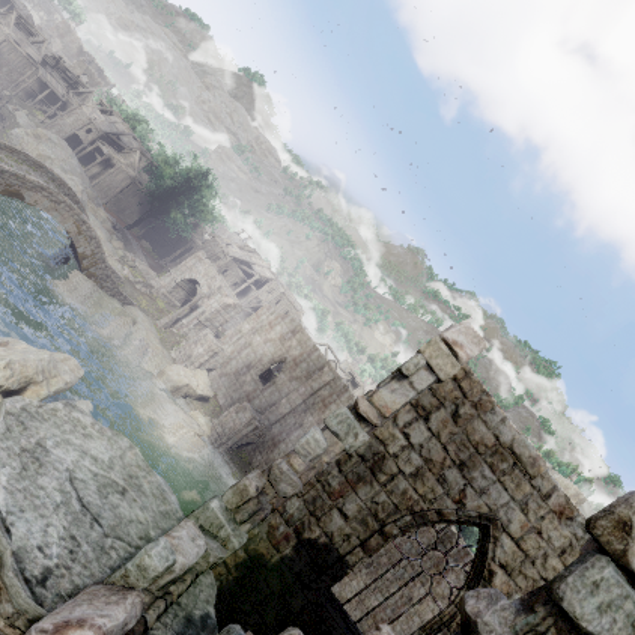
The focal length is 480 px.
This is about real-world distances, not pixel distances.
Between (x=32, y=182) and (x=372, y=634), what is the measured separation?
3818cm

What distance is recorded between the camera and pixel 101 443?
190 inches

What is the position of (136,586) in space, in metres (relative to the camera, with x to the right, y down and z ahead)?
(-1.25, 1.88, 3.31)

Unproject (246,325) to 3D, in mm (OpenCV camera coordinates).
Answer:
(-6298, 1057, 45142)

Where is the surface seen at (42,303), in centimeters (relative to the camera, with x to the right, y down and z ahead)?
(-1768, -64, 3374)

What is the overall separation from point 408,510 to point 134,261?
51694 millimetres

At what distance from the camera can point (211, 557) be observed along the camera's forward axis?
443cm

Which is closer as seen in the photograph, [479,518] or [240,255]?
[479,518]

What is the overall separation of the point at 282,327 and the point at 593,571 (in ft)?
137

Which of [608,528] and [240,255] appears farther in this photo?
[240,255]

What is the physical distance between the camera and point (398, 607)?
91.6 ft

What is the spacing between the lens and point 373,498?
7861 mm

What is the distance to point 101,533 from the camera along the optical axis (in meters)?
3.85

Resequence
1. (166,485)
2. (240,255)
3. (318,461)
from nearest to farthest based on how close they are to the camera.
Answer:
(166,485) < (318,461) < (240,255)

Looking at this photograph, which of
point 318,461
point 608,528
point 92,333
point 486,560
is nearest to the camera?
point 608,528

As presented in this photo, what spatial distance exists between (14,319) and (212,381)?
17.3 m

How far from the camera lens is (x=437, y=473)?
25.7 feet

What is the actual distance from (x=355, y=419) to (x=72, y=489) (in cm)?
350

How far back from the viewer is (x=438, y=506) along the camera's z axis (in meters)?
7.73

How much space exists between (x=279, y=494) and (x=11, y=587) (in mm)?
2958

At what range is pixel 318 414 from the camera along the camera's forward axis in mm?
37648

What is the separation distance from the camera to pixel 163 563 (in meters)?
3.40

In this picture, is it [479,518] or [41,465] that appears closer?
[41,465]
